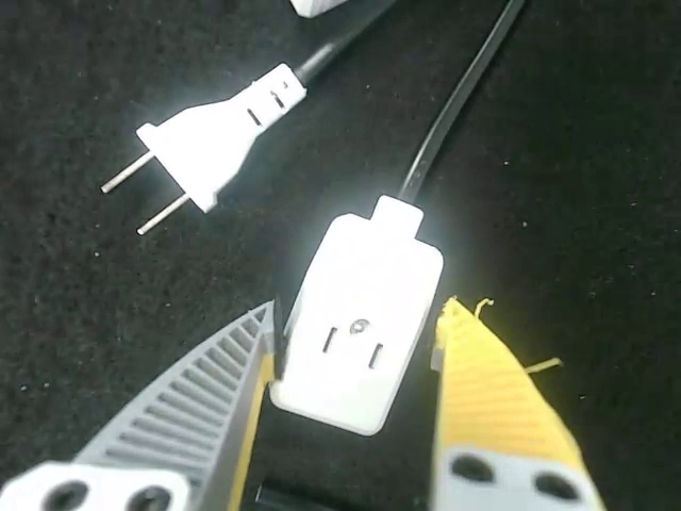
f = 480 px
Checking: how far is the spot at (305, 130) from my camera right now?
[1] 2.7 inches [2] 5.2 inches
2
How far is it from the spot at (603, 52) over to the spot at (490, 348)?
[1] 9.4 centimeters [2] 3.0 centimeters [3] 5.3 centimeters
1
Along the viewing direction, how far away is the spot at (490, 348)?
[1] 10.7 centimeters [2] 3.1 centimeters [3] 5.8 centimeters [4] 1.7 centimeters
1
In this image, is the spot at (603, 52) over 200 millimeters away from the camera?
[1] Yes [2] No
2
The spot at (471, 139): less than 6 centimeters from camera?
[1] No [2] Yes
1
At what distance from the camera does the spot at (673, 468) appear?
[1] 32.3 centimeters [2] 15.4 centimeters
2
